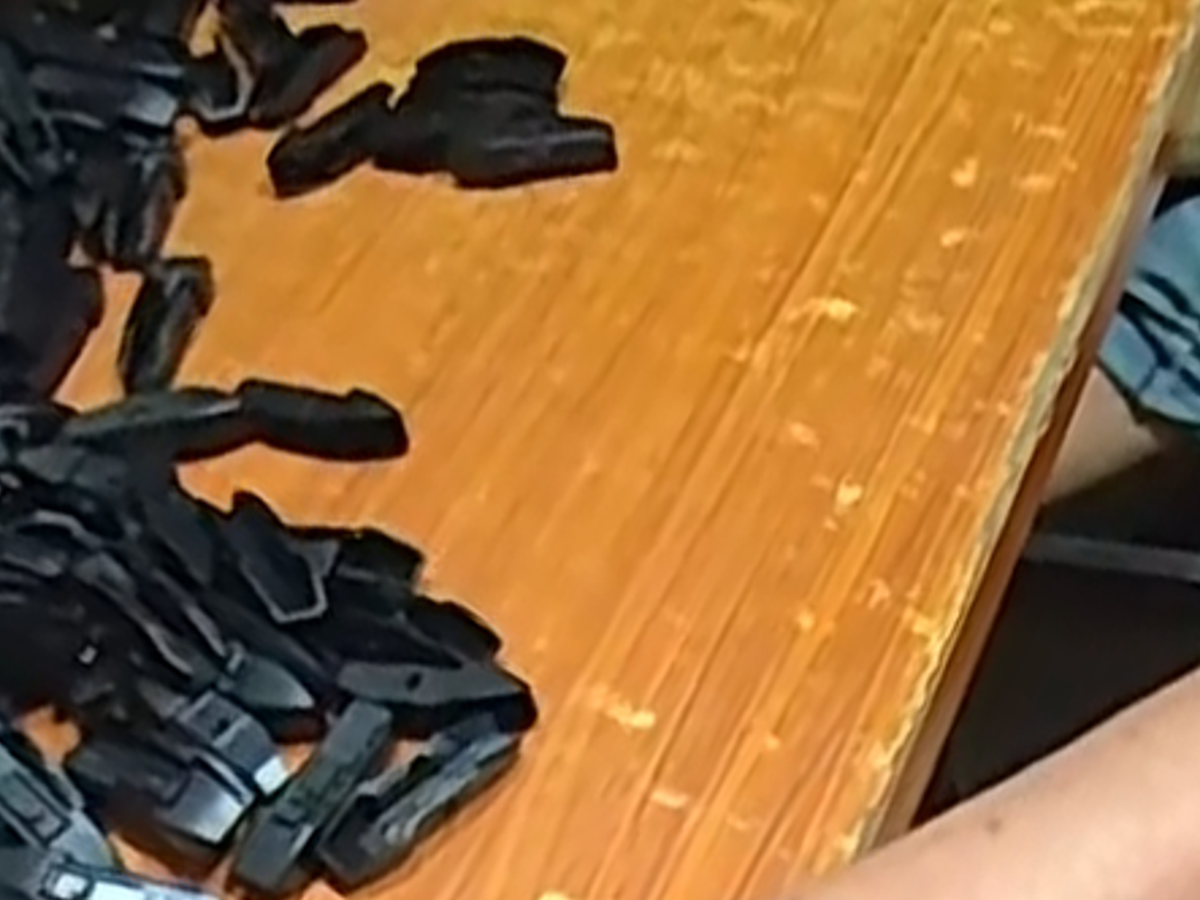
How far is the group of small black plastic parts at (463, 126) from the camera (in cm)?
64.3
